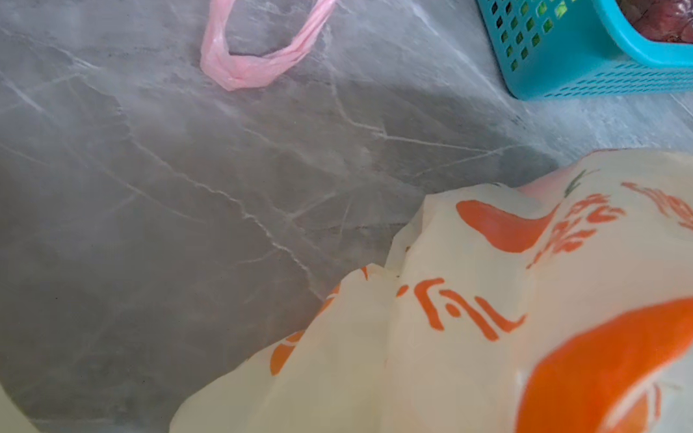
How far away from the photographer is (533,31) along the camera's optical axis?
265 mm

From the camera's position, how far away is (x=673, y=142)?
0.38 m

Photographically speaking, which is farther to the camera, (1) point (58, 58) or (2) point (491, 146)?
(2) point (491, 146)

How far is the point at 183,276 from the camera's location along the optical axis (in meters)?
0.20

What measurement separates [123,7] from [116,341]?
14.4 centimetres

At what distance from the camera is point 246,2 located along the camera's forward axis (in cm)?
25.2

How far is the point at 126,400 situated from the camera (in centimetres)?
18.2

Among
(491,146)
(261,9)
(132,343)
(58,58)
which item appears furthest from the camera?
(491,146)

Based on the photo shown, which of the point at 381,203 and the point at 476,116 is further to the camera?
the point at 476,116

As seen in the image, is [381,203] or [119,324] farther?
[381,203]

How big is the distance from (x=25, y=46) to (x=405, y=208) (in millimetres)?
183

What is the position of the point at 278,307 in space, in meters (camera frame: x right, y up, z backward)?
(-0.030, -0.040, -0.210)

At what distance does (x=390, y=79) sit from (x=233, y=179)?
0.12 m

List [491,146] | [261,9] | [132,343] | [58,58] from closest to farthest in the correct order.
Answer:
[132,343]
[58,58]
[261,9]
[491,146]

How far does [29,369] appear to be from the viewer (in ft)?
0.57

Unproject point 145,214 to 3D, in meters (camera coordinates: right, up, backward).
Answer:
(-0.084, 0.000, -0.203)

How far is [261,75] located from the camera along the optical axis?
9.05 inches

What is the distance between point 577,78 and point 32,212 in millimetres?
288

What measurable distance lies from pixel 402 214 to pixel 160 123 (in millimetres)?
126

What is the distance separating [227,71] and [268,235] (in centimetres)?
7.4

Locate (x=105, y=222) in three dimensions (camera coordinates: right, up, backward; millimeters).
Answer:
(-97, -3, -197)

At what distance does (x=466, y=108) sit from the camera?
11.41 inches

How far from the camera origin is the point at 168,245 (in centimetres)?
20.3
